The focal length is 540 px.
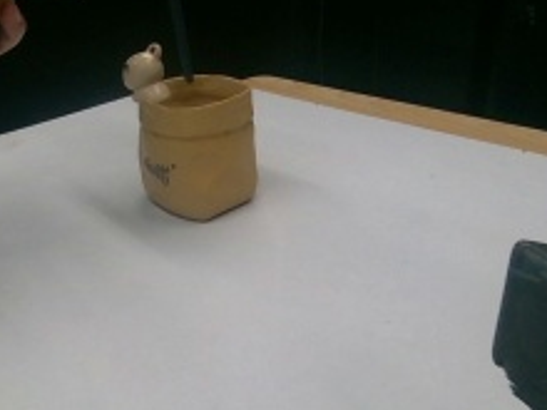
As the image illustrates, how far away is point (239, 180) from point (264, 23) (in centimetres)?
108.7

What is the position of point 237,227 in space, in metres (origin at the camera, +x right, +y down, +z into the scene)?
(-0.024, 0.014, 0.345)

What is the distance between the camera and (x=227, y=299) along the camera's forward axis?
10.99 inches

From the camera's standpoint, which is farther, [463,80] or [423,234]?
[463,80]

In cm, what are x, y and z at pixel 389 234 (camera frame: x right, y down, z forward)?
(6.6, 1.8, 33.4)

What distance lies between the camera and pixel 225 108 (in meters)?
0.32

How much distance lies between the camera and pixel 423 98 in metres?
1.55

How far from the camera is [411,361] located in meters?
0.24

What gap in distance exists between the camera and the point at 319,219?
0.35m

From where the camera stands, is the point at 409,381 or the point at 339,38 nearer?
the point at 409,381

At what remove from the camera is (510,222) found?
13.53 inches

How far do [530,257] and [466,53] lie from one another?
1.50 metres

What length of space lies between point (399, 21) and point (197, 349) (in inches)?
54.34

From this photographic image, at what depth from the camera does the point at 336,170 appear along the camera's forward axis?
420mm

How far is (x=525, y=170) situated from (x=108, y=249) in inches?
11.39

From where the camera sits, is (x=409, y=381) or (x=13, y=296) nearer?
(x=409, y=381)

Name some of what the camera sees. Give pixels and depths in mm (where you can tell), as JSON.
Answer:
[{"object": "thin dark rod", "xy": [172, 6]}, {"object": "tan sack-shaped cup", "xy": [197, 150], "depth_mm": 330}]

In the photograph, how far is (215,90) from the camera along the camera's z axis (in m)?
0.38
